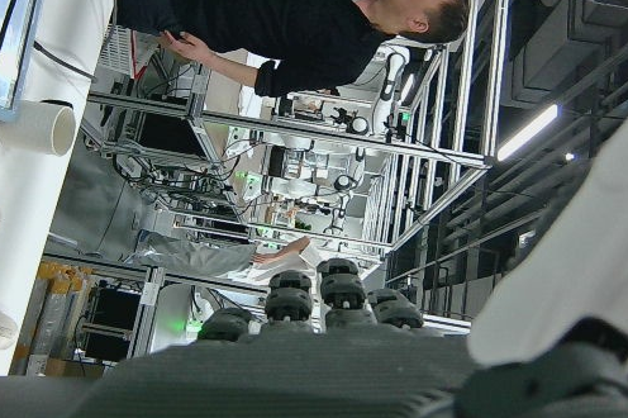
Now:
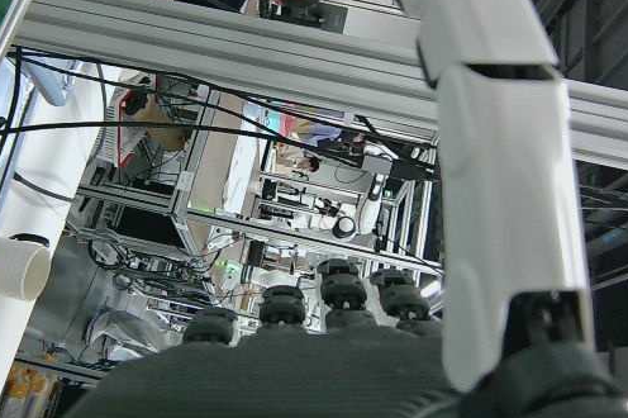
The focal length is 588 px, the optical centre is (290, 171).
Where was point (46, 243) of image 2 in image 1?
[70, 106]
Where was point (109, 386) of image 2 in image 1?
on the gripper
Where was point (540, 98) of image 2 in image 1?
out of view
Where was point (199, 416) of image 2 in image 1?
on the gripper
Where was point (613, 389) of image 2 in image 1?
on the gripper
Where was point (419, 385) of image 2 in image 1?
on the gripper
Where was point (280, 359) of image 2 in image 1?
on the gripper
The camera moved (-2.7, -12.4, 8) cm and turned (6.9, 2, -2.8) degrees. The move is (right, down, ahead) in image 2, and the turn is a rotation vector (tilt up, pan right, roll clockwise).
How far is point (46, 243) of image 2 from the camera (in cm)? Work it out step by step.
Match in image 1: (70, 106)
Lens distortion: small
Without the rotation = (70, 106) rotated by (-6.9, -2, 2.8) degrees = (50, 165)
Disparity in y = 165 - 243 = -78 px
Pixels from centre = 165 - 171 = -6 px
Depth = (focal length · move down - pixels from centre · move ahead) / disparity = (588 · (-12.4) - (-6) · 8) / (-78) = (-7291.2 - (-48)) / (-78) = -7243.2 / (-78) = 92.9 cm
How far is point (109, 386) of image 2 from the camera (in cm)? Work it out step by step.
Match in image 1: it moves with the camera, so can't triangulate
Depth ≈ 10.2 cm
